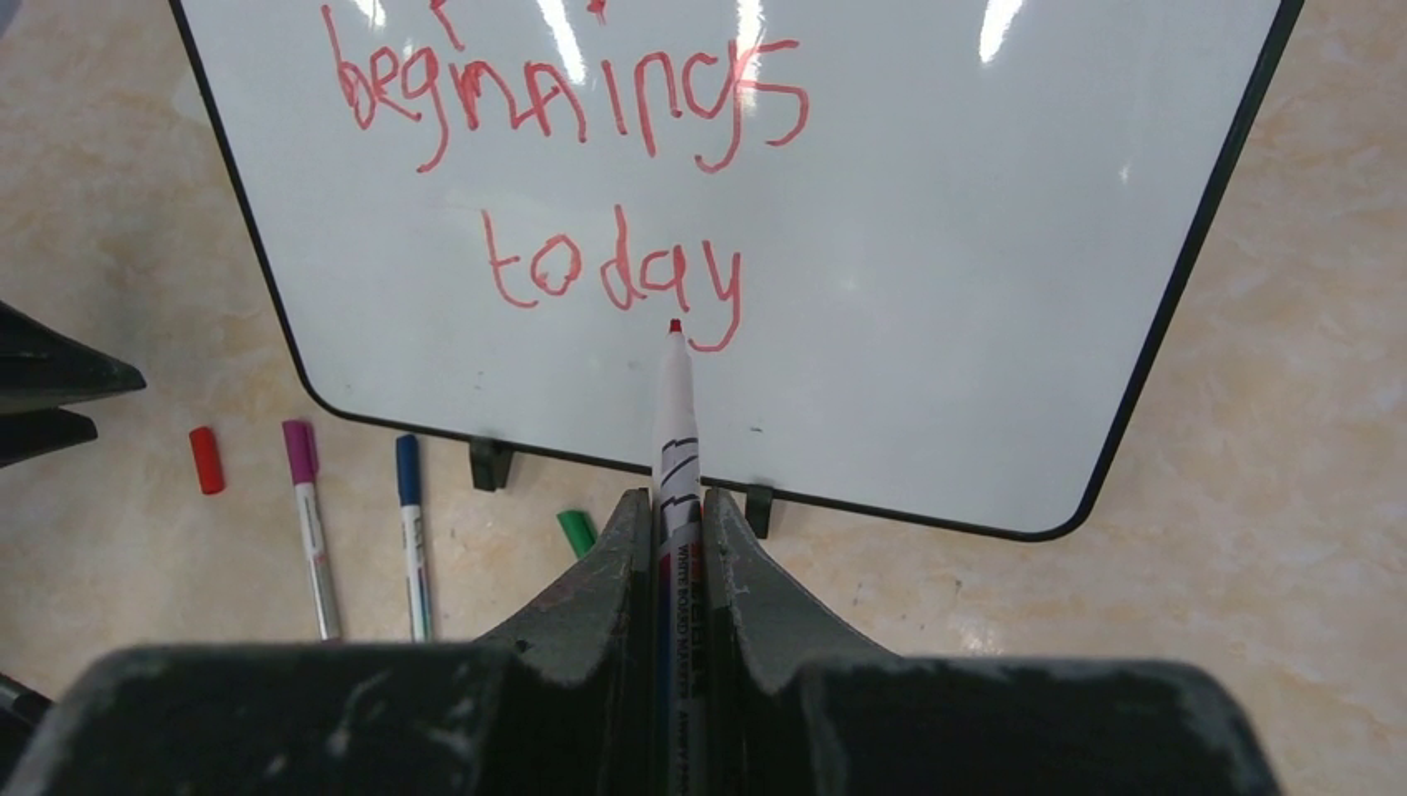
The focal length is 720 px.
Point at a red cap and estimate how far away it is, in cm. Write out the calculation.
Location: (203, 438)
Endpoints: (200, 428), (214, 493)
Apparent size = √((214 − 200)² + (493 − 428)²) = 66 px
Physical size ≈ 4.2 cm
Distance = focal length × physical size / apparent size = 720 × 4.2 / 66 = 45.8 cm
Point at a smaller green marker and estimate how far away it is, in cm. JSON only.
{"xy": [573, 518], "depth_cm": 39.3}
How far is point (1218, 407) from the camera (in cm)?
36.4
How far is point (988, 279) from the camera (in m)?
0.277
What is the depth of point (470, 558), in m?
0.407
